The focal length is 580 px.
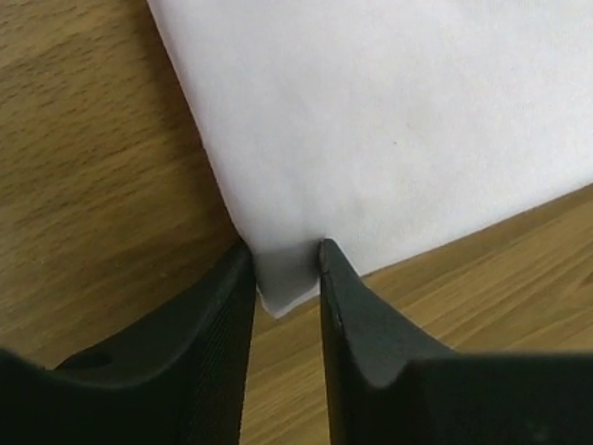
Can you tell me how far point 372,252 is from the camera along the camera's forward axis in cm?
16.6

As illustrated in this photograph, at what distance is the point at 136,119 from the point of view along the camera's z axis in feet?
0.419

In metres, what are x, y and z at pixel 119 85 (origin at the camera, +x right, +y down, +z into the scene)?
(-0.038, -0.030, 0.123)

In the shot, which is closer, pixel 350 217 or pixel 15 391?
pixel 15 391

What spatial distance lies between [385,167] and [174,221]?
0.058 m

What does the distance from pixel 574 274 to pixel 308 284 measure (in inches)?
4.39

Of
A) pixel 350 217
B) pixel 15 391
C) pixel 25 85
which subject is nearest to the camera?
pixel 15 391

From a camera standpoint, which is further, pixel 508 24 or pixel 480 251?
pixel 480 251

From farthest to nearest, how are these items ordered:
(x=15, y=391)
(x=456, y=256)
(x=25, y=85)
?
(x=456, y=256) > (x=25, y=85) > (x=15, y=391)

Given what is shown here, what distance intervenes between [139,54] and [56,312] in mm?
66

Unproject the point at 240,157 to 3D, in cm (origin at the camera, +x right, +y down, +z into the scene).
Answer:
(-1.3, -1.6, 13.8)

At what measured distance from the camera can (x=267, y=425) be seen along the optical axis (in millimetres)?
185

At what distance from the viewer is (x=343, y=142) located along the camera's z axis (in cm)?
14.9

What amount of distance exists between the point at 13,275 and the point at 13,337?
1.7 cm

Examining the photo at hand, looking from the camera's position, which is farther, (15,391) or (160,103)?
(160,103)

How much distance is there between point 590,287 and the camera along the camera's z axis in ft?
0.718

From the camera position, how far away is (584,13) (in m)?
0.160

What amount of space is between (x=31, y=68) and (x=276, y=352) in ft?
0.336

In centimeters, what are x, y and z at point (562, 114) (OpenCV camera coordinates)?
(8.2, -3.3, 17.2)

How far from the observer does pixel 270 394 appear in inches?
7.08

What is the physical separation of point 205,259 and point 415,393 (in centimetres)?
12.0

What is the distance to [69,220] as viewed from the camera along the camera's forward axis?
5.20 inches

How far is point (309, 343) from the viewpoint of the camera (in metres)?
0.177
